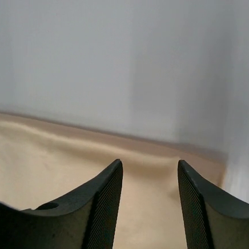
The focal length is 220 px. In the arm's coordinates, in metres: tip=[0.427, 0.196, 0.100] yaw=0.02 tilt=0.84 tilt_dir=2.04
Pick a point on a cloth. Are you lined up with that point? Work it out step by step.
Cloth: at (55, 165)
Where the gripper would land if it went straight down: (186, 145)
Error right in the picture: about -0.188 m
Error up in the picture: about -0.044 m
Picture right, in the arm's axes = (cos(yaw), sin(yaw)) = (cos(0.02), sin(0.02)) = (1.000, 0.020)
Picture up, in the arm's axes = (-sin(yaw), cos(yaw)) = (-0.020, 1.000)
Move = error right * picture right + error up * picture up = -0.188 * (1.000, 0.020) + (-0.044) * (-0.020, 1.000) = (-0.187, -0.048) m
Target = tip + move = (0.427, 0.196) + (-0.187, -0.048) = (0.240, 0.148) m
Length of the move = sqrt((-0.187)^2 + (-0.048)^2) = 0.193 m
Lined up (within 0.02 m)? 0.193 >= 0.02, so no
